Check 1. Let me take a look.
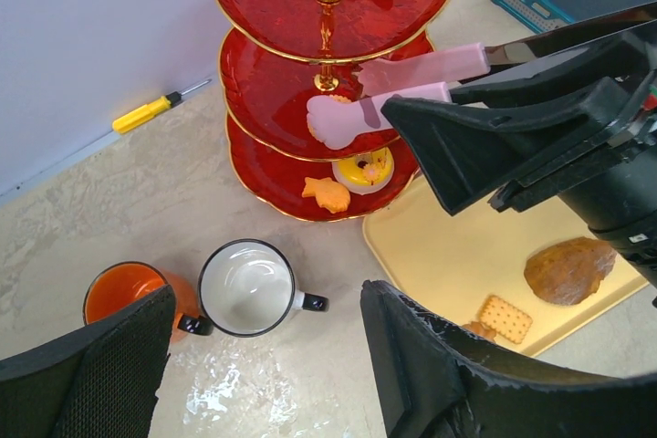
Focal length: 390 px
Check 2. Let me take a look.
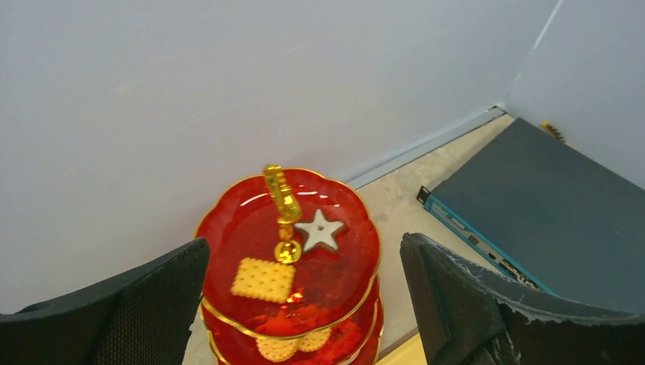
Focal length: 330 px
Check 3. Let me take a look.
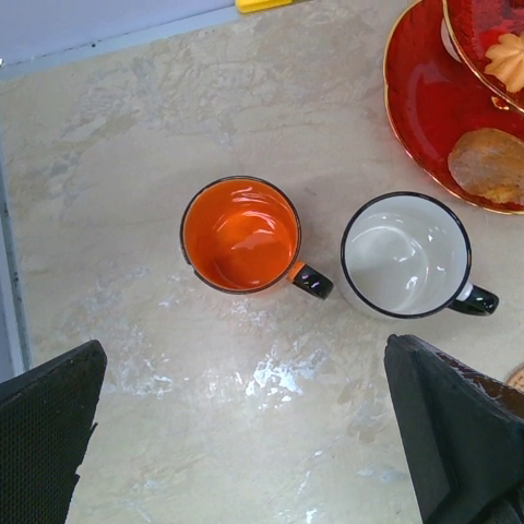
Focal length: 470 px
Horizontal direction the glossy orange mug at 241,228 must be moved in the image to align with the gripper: right.
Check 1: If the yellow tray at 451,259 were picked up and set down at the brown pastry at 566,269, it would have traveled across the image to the right.
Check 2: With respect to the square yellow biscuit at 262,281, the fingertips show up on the right side of the frame.
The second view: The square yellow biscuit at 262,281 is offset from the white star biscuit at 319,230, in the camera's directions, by 4.6 cm to the left, 3.9 cm down and 3.0 cm back.
